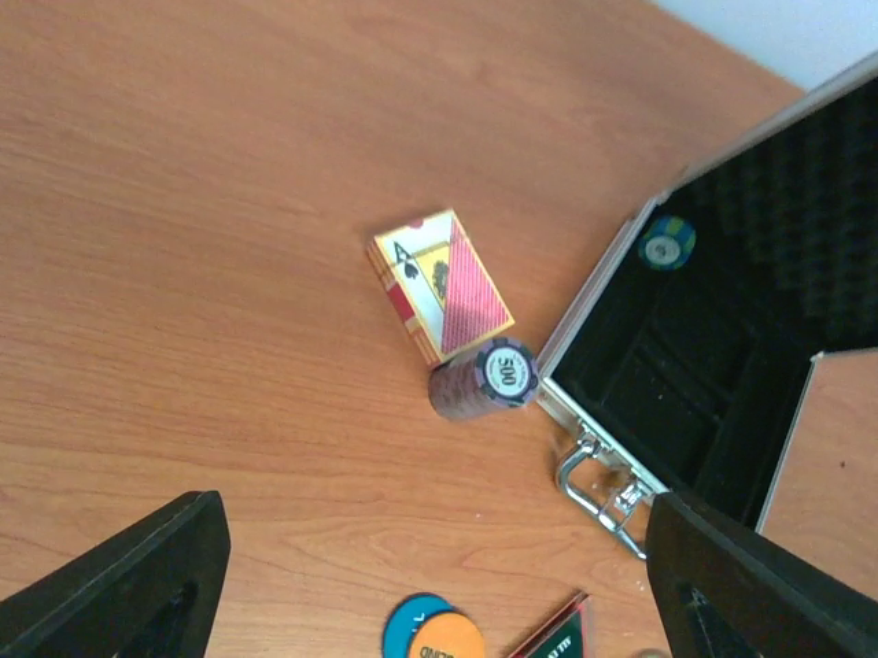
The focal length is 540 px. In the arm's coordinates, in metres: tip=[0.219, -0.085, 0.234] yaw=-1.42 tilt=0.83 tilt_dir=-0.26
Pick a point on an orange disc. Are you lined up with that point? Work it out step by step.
Orange disc: at (449, 636)
Where the gripper would land, going straight down: (273, 510)
Error right in the image ≈ 0.103 m
Error up in the image ≈ -0.069 m
Image right, in the arm's axes = (cos(yaw), sin(yaw)) = (cos(-1.42), sin(-1.42)) = (0.150, -0.989)
Image up, in the arm's axes = (-sin(yaw), cos(yaw)) = (0.989, 0.150)
Move = error right × image right + error up × image up = 0.103 × (0.150, -0.989) + (-0.069) × (0.989, 0.150) = (-0.053, -0.112) m
New position = tip + move = (0.219, -0.085) + (-0.053, -0.112) = (0.166, -0.197) m
Length of the move = √((-0.053)² + (-0.112)²) = 0.124 m
Lined up (within 0.02 m)? 0.124 ≥ 0.02, so no
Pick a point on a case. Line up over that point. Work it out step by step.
Case: at (687, 346)
Where the gripper would land, going straight down: (273, 510)
Error right in the image ≈ 0.314 m
Error up in the image ≈ 0.127 m
Image right, in the arm's axes = (cos(yaw), sin(yaw)) = (cos(-1.42), sin(-1.42)) = (0.150, -0.989)
Image up, in the arm's axes = (-sin(yaw), cos(yaw)) = (0.989, 0.150)
Move = error right × image right + error up × image up = 0.314 × (0.150, -0.989) + 0.127 × (0.989, 0.150) = (0.173, -0.291) m
New position = tip + move = (0.219, -0.085) + (0.173, -0.291) = (0.392, -0.376) m
Length of the move = √(0.173² + (-0.291)²) = 0.339 m
Lined up before the move (within 0.02 m)? 0.339 ≥ 0.02, so no
